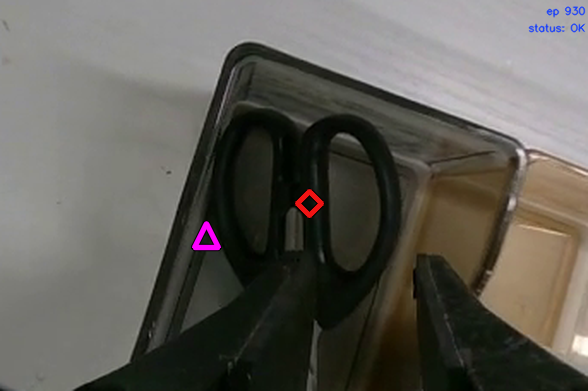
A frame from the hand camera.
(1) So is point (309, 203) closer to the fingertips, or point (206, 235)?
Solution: point (309, 203)
